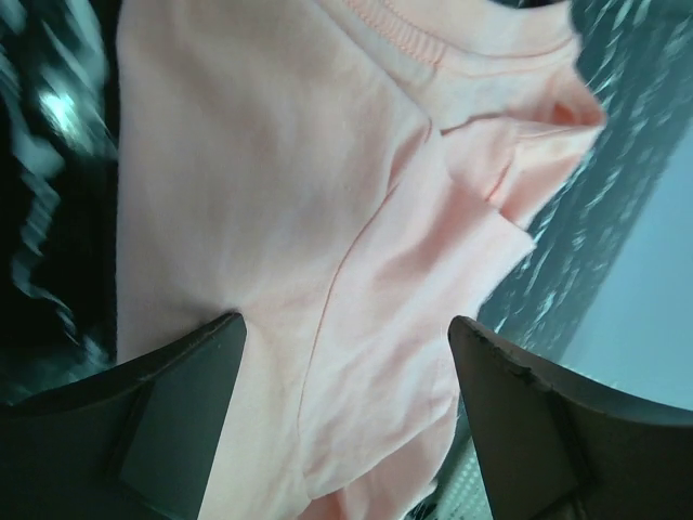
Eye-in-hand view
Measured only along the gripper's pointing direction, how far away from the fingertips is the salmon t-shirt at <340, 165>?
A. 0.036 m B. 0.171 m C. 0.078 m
A
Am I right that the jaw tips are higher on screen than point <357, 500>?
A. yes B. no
A
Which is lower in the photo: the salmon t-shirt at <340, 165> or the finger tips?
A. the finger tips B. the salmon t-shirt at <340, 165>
A
